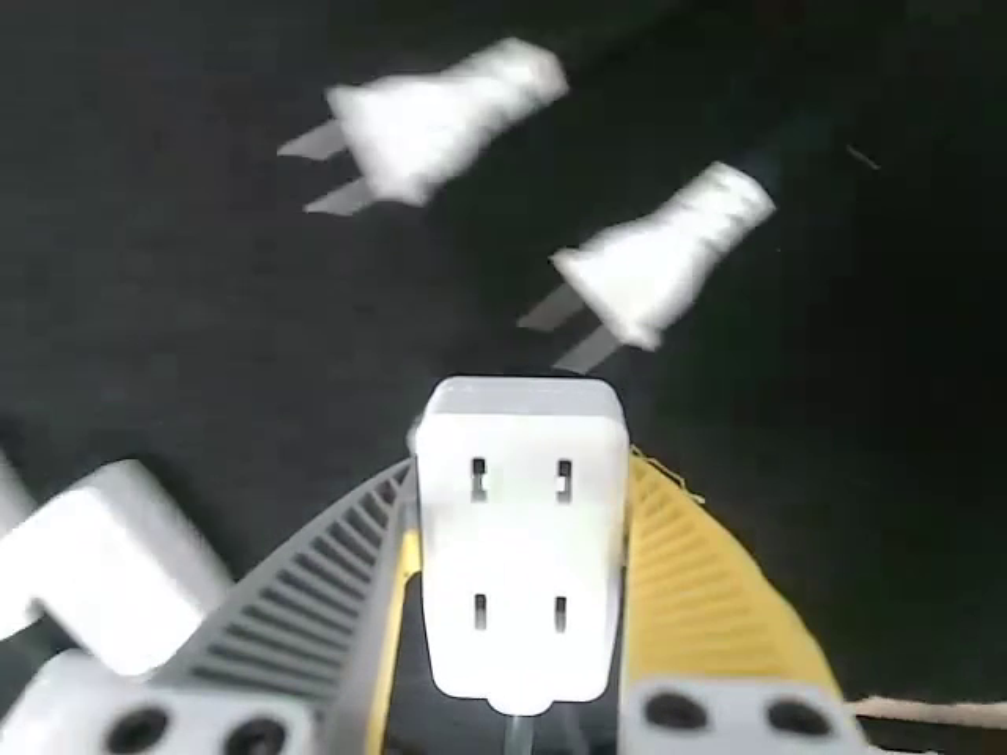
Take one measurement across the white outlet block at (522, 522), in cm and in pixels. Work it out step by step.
Physical size: about 6.3 cm
Edges: (522, 378), (522, 714)
Size in pixels = 714 - 378 = 336 px
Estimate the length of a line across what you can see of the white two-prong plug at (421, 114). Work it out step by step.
Physical size: about 2.4 cm
Edges: (410, 76), (441, 183)
Size in pixels = sqrt((441 - 410)^2 + (183 - 76)^2) = 111 px
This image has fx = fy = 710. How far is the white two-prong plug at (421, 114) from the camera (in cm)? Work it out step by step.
Depth = focal length * physical size / size in pixels = 710 * 2.4 / 111 = 15.4 cm
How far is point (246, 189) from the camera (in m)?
0.17
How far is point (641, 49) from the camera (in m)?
0.15
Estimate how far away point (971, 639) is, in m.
0.19
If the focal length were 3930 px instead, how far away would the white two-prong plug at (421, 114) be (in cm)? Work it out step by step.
Depth = focal length * physical size / size in pixels = 3930 * 2.4 / 111 = 85.0 cm
